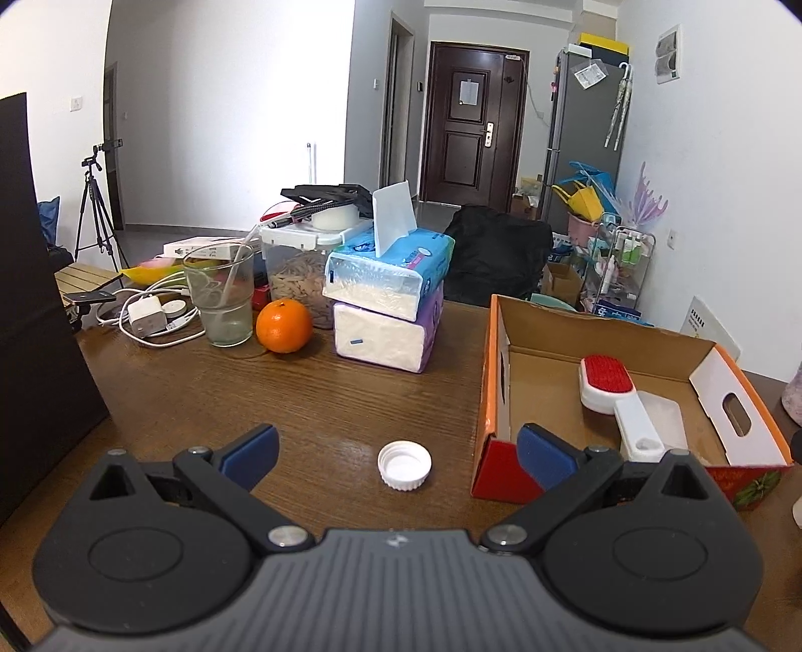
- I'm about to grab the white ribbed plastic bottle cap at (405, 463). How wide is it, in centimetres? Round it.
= 4
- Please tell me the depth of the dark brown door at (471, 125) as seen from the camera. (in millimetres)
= 3925
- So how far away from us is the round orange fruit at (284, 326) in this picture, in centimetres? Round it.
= 39
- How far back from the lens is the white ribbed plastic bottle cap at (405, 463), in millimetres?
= 282
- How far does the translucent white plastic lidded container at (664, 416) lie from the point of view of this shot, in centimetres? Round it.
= 29
